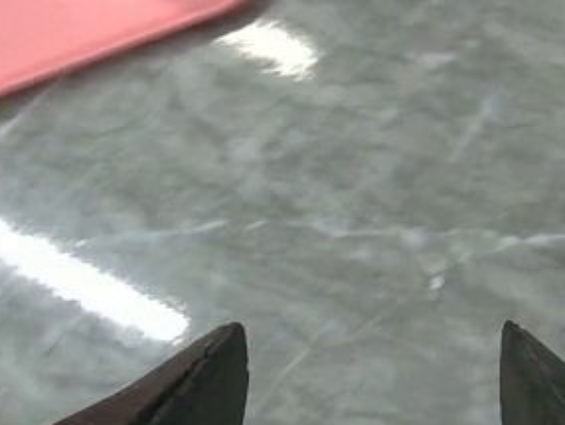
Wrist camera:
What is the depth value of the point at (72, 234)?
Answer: 31.7 centimeters
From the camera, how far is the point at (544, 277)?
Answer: 27.9 centimeters
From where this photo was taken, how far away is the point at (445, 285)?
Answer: 28.7 centimeters
